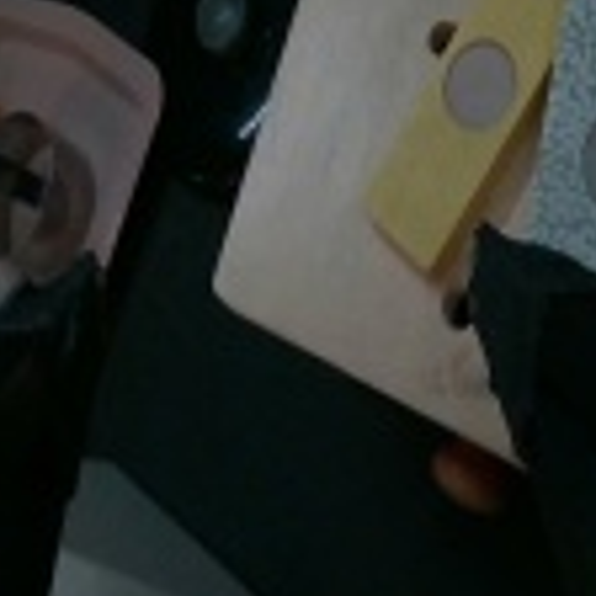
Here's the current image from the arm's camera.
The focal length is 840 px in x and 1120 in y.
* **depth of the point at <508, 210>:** 0.207 m
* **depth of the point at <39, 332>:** 0.114 m
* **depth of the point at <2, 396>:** 0.098 m
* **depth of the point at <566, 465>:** 0.123 m
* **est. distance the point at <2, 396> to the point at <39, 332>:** 0.016 m
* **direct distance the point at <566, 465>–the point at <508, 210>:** 0.091 m
